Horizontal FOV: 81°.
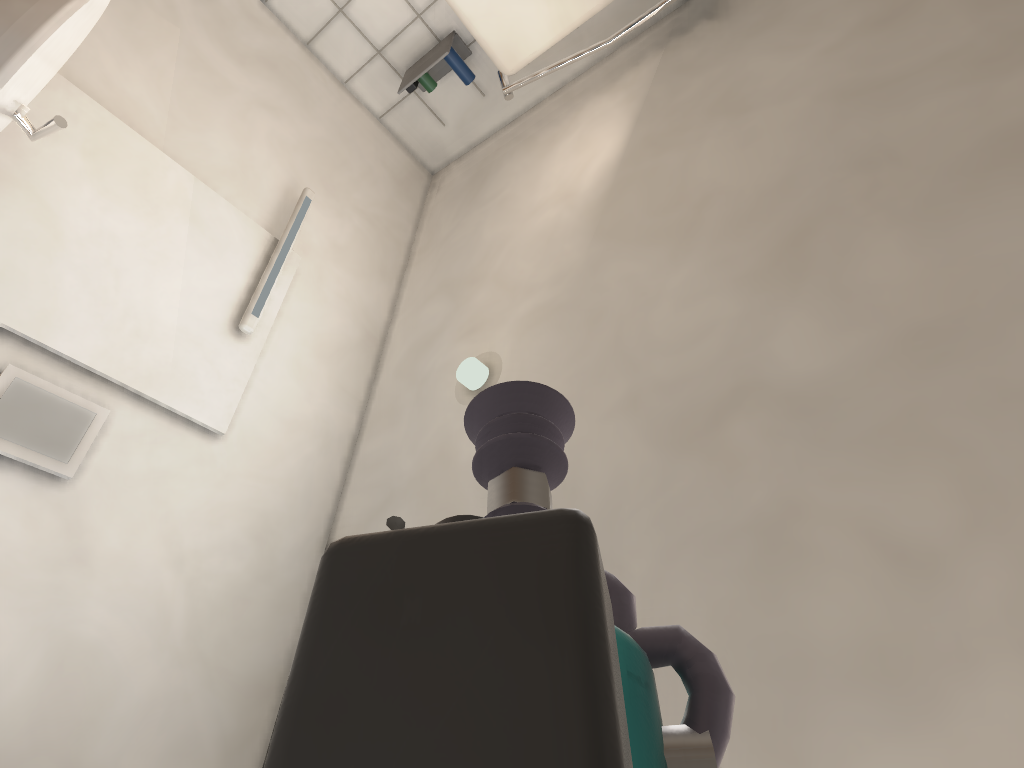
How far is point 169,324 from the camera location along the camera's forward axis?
2.095 meters

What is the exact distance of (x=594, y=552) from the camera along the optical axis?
6.2 cm

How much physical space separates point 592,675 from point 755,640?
1359 millimetres

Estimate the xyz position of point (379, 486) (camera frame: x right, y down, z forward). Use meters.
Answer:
(-0.516, 0.399, 2.351)

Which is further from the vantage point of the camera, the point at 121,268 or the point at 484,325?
the point at 484,325

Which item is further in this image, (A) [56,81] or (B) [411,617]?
(A) [56,81]

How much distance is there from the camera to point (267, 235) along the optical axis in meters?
2.539

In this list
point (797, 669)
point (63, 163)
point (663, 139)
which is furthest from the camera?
point (663, 139)

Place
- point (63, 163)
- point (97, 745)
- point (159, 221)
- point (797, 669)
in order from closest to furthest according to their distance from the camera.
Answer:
point (797, 669), point (97, 745), point (63, 163), point (159, 221)

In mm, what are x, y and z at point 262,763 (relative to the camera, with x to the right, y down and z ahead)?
(-809, 1230, 1956)

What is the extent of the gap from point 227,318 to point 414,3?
1.823 metres

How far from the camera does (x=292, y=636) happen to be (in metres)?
2.160

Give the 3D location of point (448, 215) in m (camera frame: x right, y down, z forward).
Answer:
(-0.343, -0.910, 3.260)

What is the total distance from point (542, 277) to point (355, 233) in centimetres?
116.5

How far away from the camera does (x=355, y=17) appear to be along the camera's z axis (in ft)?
9.856

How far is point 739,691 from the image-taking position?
119.2 centimetres

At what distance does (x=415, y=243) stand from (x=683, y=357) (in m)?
2.049

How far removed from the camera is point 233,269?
7.747ft

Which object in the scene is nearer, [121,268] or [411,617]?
[411,617]

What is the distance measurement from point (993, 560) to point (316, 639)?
1336 mm

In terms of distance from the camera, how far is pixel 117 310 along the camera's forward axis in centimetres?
197.2

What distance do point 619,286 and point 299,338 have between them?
137.8 cm

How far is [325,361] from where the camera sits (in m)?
2.642
